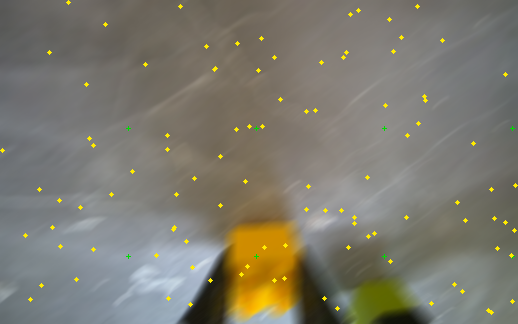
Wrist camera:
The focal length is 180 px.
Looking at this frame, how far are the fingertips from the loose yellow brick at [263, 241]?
Roughly 0.013 metres
